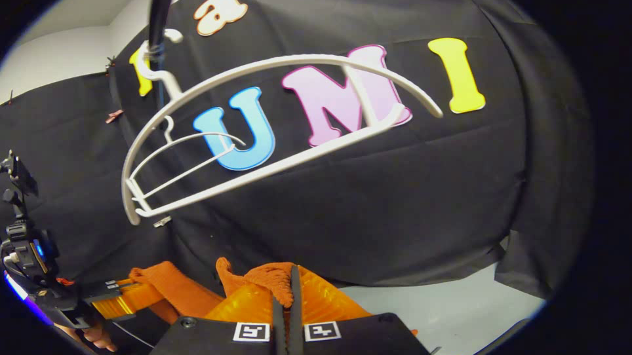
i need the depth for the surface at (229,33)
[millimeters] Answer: Maybe 561 millimeters.
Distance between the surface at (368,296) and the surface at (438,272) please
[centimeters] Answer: About 49.0 centimeters apart.
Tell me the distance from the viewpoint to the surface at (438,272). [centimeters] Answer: I'd say 100.2 centimeters.
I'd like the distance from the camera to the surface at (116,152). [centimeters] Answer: Roughly 67.8 centimeters.
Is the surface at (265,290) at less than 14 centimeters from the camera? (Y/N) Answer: Y
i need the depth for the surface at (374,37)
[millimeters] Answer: The camera is 525 millimeters from the surface at (374,37).
